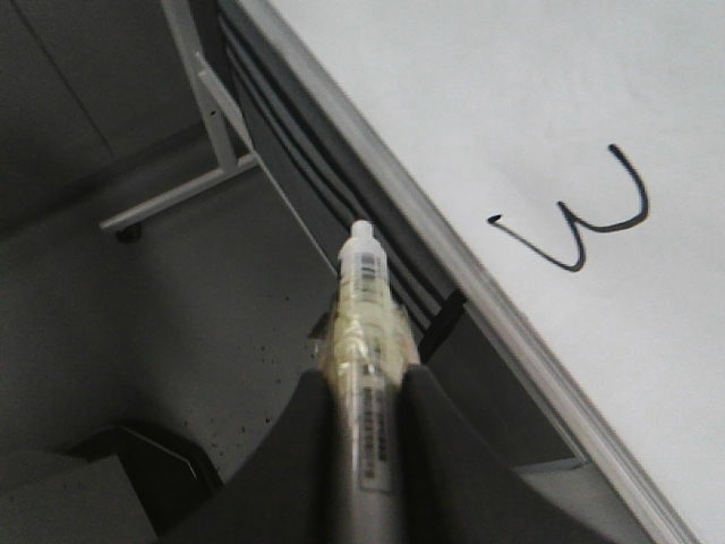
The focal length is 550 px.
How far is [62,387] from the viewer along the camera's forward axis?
1084 mm

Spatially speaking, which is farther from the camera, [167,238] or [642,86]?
[167,238]

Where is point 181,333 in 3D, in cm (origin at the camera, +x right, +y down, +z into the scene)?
(-38.0, 15.1, 114.1)

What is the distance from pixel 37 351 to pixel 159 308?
0.238 meters

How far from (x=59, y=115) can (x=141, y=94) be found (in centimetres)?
14.3

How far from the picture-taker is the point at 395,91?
0.318 m

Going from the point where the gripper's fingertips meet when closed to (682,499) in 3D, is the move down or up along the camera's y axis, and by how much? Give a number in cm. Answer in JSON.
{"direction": "down", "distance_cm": 7.7}

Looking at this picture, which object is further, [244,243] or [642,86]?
[244,243]

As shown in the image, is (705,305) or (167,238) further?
(167,238)

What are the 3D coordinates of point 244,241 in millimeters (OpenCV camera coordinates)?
(-272, -40, 1225)

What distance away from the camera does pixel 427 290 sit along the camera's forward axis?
0.462 m

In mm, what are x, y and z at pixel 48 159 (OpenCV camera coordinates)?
(-607, -192, 1066)

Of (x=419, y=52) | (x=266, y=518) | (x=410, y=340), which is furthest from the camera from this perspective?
(x=419, y=52)

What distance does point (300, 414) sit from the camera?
0.093 metres

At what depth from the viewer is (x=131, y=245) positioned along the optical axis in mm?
1212

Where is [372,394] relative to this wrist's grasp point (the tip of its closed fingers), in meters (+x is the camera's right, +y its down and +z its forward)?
(0.000, -0.006, -0.010)

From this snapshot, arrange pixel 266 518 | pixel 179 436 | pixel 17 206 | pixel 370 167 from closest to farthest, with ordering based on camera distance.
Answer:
pixel 266 518 < pixel 370 167 < pixel 179 436 < pixel 17 206

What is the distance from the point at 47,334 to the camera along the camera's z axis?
112.3cm

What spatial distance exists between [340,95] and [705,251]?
0.720 feet

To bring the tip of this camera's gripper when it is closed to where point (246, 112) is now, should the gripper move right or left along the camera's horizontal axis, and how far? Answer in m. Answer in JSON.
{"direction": "left", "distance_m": 0.149}

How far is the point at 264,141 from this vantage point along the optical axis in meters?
0.683

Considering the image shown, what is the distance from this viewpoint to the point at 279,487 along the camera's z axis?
2.87 inches

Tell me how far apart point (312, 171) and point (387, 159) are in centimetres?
24.3

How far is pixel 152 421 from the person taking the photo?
106.6 cm

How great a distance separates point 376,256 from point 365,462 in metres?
0.071

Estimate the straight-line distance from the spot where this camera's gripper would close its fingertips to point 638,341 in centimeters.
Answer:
18.3

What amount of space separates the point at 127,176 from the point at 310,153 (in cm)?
82.8
